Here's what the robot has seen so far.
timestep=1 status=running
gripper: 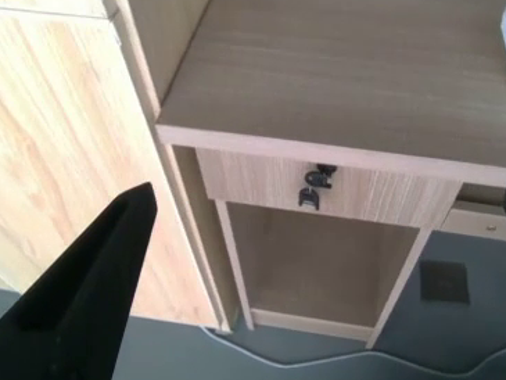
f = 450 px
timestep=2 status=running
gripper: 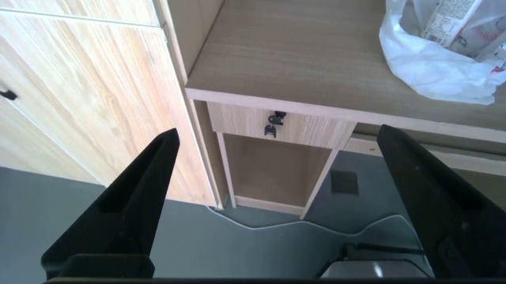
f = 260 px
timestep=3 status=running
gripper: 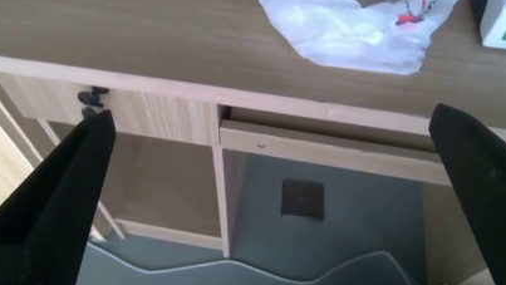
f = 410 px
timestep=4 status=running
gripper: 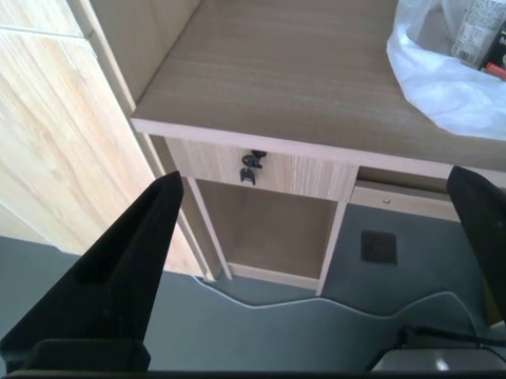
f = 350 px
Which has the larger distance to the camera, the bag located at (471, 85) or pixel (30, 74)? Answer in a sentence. In this photo, of the bag located at (471, 85) and pixel (30, 74), the more distant one is pixel (30, 74).
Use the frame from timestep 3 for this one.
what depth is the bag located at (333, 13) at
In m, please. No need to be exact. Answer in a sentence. The bag located at (333, 13) lies at roughly 0.41 meters from the camera.
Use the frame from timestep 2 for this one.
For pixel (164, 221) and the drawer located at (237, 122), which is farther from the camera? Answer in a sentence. Of pixel (164, 221) and the drawer located at (237, 122), the one with the larger depth is pixel (164, 221).
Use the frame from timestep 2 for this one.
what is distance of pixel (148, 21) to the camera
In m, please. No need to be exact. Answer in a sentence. Pixel (148, 21) has a depth from the camera of 0.37 meters.
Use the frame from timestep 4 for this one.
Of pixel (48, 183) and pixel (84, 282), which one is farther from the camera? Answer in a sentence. Between pixel (84, 282) and pixel (48, 183), the object deeper in the scene is pixel (48, 183).
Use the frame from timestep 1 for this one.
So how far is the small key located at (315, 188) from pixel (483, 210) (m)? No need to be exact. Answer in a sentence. Pixel (483, 210) lies at a distance from the small key located at (315, 188) of about 0.20 meters.
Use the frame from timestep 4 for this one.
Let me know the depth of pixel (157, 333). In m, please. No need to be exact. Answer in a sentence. The camera sees pixel (157, 333) at a depth of 1.02 meters.
